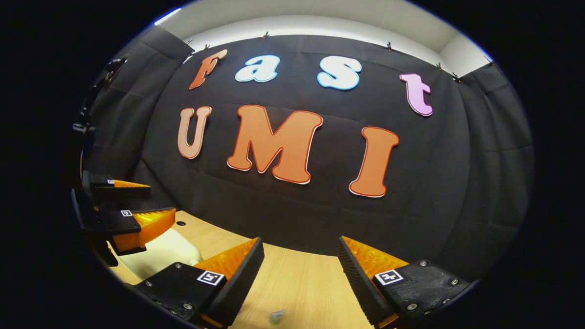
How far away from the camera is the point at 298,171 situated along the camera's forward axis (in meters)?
0.604

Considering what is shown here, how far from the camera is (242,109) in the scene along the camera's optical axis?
65.1cm

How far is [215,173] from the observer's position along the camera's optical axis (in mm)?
677

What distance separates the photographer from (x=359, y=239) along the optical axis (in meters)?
0.574

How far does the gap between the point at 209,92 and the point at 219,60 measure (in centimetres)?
30.2

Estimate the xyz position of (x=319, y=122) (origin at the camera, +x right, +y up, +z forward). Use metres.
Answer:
(0.102, 0.185, 0.590)

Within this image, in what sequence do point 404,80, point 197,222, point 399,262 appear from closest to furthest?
point 399,262 → point 404,80 → point 197,222

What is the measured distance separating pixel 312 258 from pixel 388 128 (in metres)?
0.714

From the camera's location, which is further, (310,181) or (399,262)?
(310,181)

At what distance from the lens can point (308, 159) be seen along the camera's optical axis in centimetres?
59.9

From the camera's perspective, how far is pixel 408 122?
1.731ft

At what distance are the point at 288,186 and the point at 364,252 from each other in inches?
20.43

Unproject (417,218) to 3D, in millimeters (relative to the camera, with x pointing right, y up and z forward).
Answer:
(570, -277, 519)

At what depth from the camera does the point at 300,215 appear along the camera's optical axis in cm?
61.5

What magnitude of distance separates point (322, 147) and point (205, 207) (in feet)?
2.146

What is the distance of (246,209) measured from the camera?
659mm

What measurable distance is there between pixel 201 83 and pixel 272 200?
0.872 meters

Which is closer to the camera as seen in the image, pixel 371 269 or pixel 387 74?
pixel 371 269

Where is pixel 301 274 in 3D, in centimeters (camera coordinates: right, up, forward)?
(2.8, -46.9, 46.5)

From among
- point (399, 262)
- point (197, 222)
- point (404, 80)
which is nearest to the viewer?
point (399, 262)

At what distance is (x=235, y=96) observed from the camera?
669mm

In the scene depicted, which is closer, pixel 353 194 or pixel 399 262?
pixel 399 262

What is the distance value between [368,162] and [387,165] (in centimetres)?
8.5
